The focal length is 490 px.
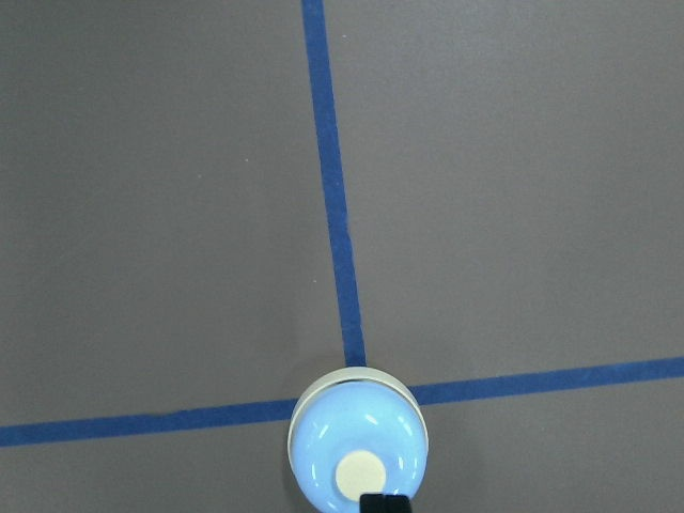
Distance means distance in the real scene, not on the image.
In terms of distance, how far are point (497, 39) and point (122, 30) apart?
0.173 metres

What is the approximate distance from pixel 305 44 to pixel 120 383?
0.182 metres

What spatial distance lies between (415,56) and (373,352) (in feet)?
0.460

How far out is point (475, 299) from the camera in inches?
9.25

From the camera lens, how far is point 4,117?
0.749 ft

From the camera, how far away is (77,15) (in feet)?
0.741

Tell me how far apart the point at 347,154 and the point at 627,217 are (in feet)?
0.446

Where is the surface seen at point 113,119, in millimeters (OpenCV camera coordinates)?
(-106, -63, 229)

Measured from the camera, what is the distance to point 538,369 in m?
0.237

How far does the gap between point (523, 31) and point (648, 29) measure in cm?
5.9

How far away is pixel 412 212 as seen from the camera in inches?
9.15

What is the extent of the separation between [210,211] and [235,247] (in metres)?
0.021

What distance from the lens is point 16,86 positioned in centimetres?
22.8

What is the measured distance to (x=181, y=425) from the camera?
0.779 ft

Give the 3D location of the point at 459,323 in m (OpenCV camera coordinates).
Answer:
(0.056, 0.033, 0.236)

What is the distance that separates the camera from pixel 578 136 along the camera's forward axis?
23.1 centimetres

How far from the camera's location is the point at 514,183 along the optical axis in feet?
0.760

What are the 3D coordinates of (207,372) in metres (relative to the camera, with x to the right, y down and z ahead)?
(-0.064, 0.056, 0.236)
